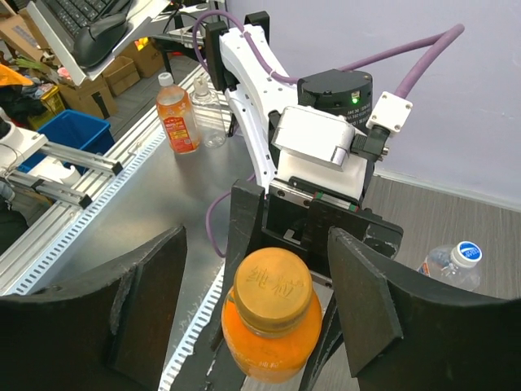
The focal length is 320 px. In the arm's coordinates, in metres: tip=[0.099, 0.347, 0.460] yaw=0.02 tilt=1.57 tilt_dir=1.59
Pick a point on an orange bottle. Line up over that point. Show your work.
Orange bottle: pixel (272, 309)
Spot straight below the gripper: (257, 249)
Gap right in the picture ≈ 0.006 m
Gap up in the picture ≈ -0.029 m
Picture right, in the arm's axes = (cos(yaw), sin(yaw)) = (cos(0.02), sin(0.02)) = (1.000, 0.020)
Picture up, in the arm's axes = (-sin(yaw), cos(yaw)) = (-0.020, 1.000)
Move = gap right * picture right + gap up * picture up = 0.006 * (1.000, 0.020) + (-0.029) * (-0.020, 1.000) = (0.007, -0.029) m
Target = tip + move = (0.099, 0.347) + (0.007, -0.029) = (0.106, 0.318) m
Distance to move = sqrt(0.007^2 + (-0.029)^2) = 0.030 m
Lined up already (within 0.02 m)? 0.030 >= 0.02, so no
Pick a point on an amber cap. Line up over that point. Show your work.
Amber cap: pixel (272, 283)
Spot straight below the gripper: (257, 249)
Gap right in the picture ≈ 0.008 m
Gap up in the picture ≈ -0.017 m
Picture right, in the arm's axes = (cos(yaw), sin(yaw)) = (cos(0.02), sin(0.02)) = (1.000, 0.020)
Picture up, in the arm's axes = (-sin(yaw), cos(yaw)) = (-0.020, 1.000)
Move = gap right * picture right + gap up * picture up = 0.008 * (1.000, 0.020) + (-0.017) * (-0.020, 1.000) = (0.008, -0.017) m
Target = tip + move = (0.099, 0.347) + (0.008, -0.017) = (0.107, 0.330) m
Distance to move = sqrt(0.008^2 + (-0.017)^2) = 0.019 m
Lined up already (within 0.02 m)? 0.019 < 0.02, so yes
